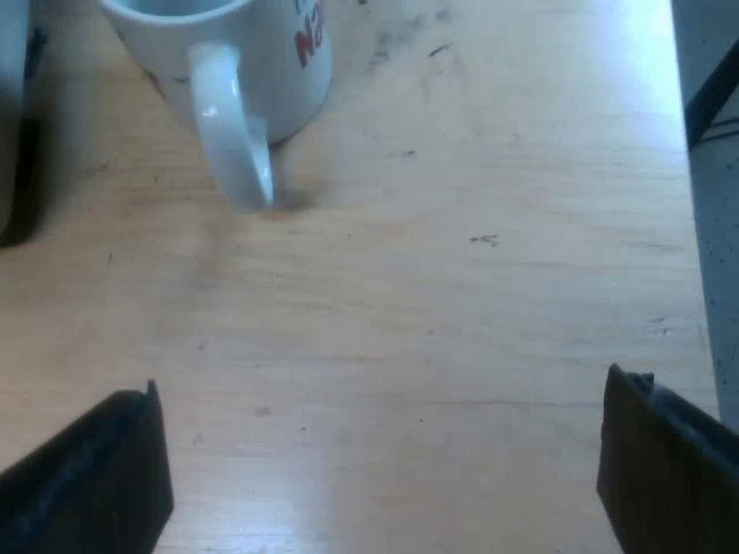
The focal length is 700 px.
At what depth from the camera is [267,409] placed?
0.295 meters

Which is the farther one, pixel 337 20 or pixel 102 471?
pixel 337 20

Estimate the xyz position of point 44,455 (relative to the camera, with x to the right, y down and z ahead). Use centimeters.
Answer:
(-3.7, 1.8, 7.8)

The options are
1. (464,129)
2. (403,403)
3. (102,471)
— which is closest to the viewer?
(102,471)

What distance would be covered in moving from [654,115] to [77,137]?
261mm

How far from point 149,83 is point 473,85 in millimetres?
151

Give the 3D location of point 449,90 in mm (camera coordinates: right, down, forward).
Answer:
(32, -91, 324)

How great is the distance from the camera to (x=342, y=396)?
294mm

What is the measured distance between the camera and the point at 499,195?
312mm

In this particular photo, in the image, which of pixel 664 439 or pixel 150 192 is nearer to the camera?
pixel 664 439

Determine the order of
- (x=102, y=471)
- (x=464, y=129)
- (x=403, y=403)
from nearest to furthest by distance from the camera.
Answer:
(x=102, y=471)
(x=403, y=403)
(x=464, y=129)

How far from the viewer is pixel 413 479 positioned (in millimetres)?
285

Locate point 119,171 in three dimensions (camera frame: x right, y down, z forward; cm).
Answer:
(-11.8, -5.4, 32.3)

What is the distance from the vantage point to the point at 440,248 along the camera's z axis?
0.307m

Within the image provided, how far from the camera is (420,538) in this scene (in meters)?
0.280

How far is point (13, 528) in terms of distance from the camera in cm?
6.6

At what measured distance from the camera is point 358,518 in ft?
0.928

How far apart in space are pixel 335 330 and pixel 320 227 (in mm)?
47

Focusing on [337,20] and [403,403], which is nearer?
[403,403]

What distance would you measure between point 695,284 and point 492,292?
0.084m

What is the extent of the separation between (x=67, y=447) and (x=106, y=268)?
0.248m

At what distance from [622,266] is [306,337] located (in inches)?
5.44

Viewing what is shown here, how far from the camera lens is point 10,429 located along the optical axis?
29.8 cm
